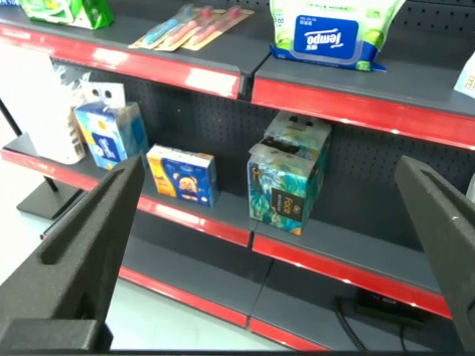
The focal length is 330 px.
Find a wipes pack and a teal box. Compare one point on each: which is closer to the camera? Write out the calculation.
Wipes pack: pixel (331, 25), depth: about 48.2 cm
Teal box: pixel (112, 126), depth: about 76.6 cm
Compare the depths: 48.2 < 76.6
Answer: wipes pack
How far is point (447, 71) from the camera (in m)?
0.511
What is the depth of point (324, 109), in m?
0.480
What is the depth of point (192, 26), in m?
0.610
